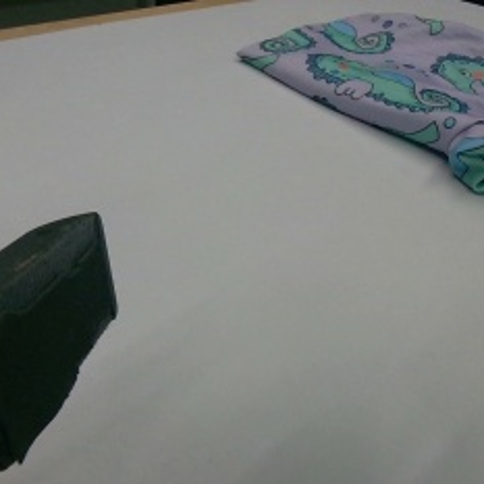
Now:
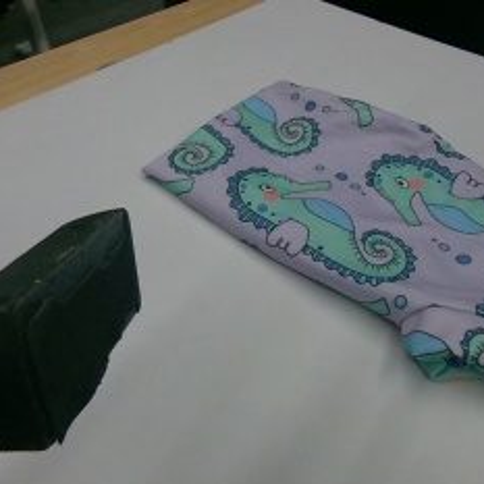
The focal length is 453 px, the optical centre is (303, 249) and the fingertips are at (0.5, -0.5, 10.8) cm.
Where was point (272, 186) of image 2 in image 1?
[346, 63]
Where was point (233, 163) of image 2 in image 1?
[314, 50]
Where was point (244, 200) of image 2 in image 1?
[319, 66]
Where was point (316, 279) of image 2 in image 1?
[377, 124]
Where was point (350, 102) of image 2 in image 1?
[424, 20]
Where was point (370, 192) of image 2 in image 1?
[434, 76]
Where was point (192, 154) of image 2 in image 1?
[280, 43]
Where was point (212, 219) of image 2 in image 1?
[290, 84]
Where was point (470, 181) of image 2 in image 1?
out of view
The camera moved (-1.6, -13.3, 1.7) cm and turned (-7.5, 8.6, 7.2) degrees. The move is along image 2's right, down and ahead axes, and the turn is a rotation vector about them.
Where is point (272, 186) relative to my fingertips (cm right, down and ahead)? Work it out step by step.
In image 1: (346, 63)
Lens distortion: small
Corrected for the turn = (346, 63) rotated by (7.5, -8.6, -7.2) degrees = (249, -11)
Disparity in y = -11 - 186 = -197 px
Pixels from centre = -11 - 249 = -260 px
Depth = (focal length · move down - pixels from centre · move ahead) / disparity = (453 · (-13.3) - (-260) · 1.7) / (-197) = (-6024.9 - (-442)) / (-197) = -5582.9 / (-197) = 28.3 cm
Right of the camera = (x - centre x) · depth / focal length = (272 - 303) · 28.3 / 453 = -1.9 cm
Down from the camera = (y - centre y) · depth / focal length = (186 - 249) · 28.3 / 453 = -3.9 cm
Offset = (right, down, depth) - fingertips = (-1.9, -3.9, 28.3) - (0.5, -0.5, 10.8) = (-2.4, -3.4, 17.5) cm
Between the fingers? no
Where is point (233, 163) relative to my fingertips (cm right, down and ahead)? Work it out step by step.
In image 1: (314, 50)
Lens distortion: small
Corrected for the turn = (314, 50) rotated by (7.5, -8.6, -7.2) degrees = (213, -24)
Disparity in y = -24 - 163 = -187 px
Pixels from centre = -24 - 249 = -273 px
Depth = (focal length · move down - pixels from centre · move ahead) / disparity = (453 · (-13.3) - (-273) · 1.7) / (-187) = (-6024.9 - (-464.1)) / (-187) = -5560.8 / (-187) = 29.7 cm
Right of the camera = (x - centre x) · depth / focal length = (233 - 303) · 29.7 / 453 = -4.6 cm
Down from the camera = (y - centre y) · depth / focal length = (163 - 249) · 29.7 / 453 = -5.6 cm
Offset = (right, down, depth) - fingertips = (-4.6, -5.6, 29.7) - (0.5, -0.5, 10.8) = (-5.1, -5.1, 18.9) cm
Between the fingers? no
